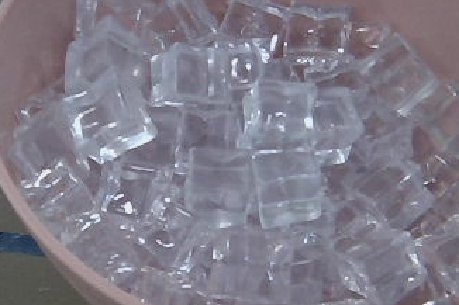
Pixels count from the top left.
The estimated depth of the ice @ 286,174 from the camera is 22.3 cm.
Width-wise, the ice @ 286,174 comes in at 2.2 cm.
